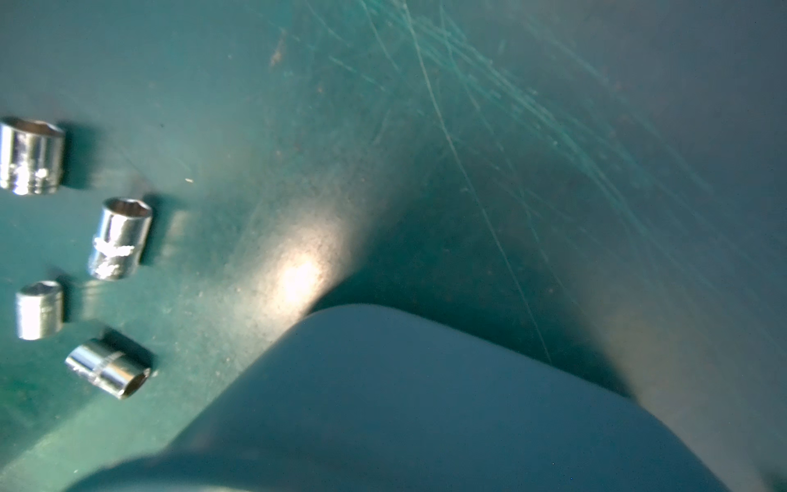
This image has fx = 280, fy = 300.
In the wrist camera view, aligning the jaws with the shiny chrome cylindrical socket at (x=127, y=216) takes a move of 86 millimetres to the left and 54 millimetres up.
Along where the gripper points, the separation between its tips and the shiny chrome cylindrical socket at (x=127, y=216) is 19 millimetres.
